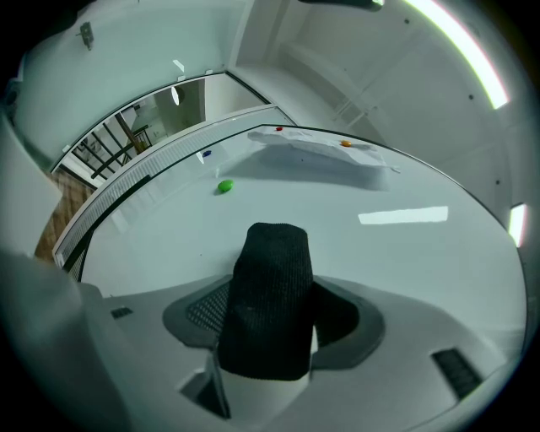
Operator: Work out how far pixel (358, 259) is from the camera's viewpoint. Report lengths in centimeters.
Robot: 8.8 centimeters
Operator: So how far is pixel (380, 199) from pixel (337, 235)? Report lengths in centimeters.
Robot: 8.7 centimeters
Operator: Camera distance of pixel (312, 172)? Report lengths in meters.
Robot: 0.188 meters
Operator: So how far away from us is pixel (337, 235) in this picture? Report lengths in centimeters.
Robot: 10.7 centimeters
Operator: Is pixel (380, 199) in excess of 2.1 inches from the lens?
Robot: yes
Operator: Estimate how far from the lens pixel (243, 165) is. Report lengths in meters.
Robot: 0.241 meters
